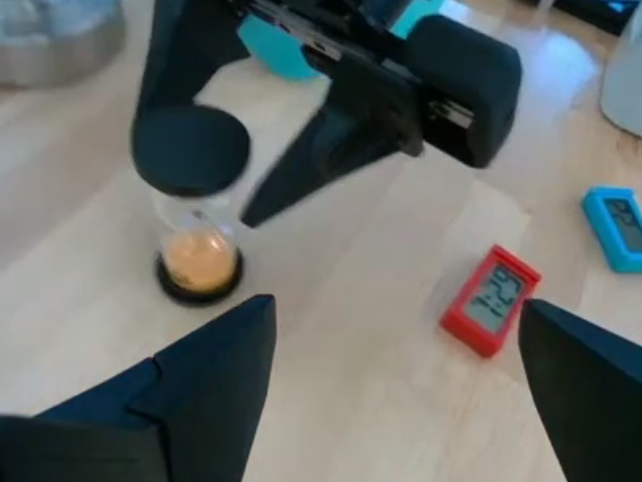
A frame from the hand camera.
The red clock at (481, 313) won't move. To reach it, does the black round cap at (190, 138) go up or down in the image?
Answer: down
Does the black round cap at (190, 138) lie farther from the camera than the teal timer at (633, 250), or closer to it?
Answer: closer
Quick check: is the black round cap at (190, 138) left or right of the hand in the frame?
Answer: left
Toward which side of the picture must the red clock at (481, 313) be pushed to come into line with the gripper?
Answer: left
in the photo, does the teal timer at (633, 250) have to go down or up to get to the black round cap at (190, 138)?
Answer: up
Which way do you shift the gripper sideways to widen the gap between it and the teal timer at (633, 250)?
Answer: left
